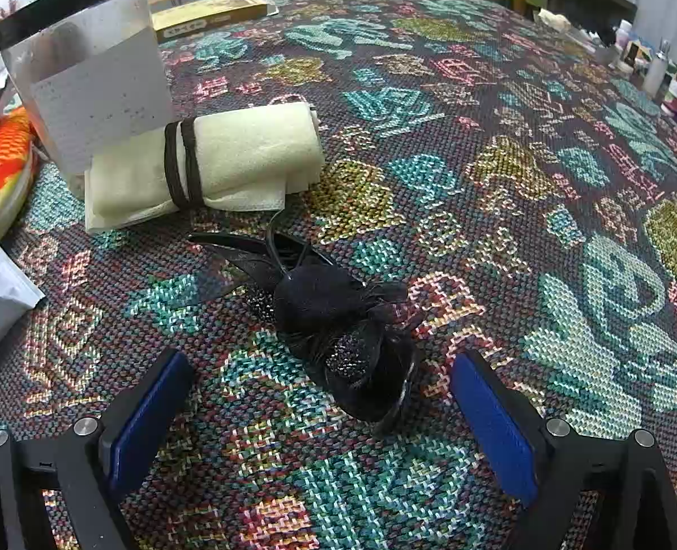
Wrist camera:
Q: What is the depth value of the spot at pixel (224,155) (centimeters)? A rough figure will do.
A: 13 cm
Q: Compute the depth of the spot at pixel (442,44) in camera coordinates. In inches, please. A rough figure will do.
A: 11 in
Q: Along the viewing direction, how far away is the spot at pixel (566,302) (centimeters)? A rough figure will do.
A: 12 cm
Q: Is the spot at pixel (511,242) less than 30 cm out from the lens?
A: yes
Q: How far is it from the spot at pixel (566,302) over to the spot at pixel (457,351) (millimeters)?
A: 55 mm
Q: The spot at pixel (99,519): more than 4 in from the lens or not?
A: no
